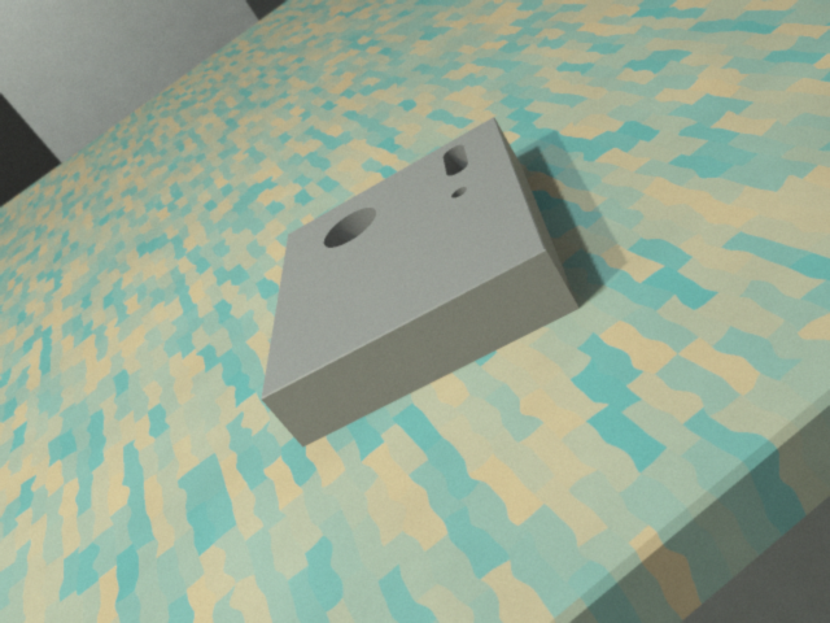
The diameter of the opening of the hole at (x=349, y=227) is 2.7 cm.
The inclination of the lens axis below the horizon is 28°.
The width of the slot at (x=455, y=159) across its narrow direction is 1.1 cm.
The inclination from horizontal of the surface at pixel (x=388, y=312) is 0°.
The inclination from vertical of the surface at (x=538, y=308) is 0°.
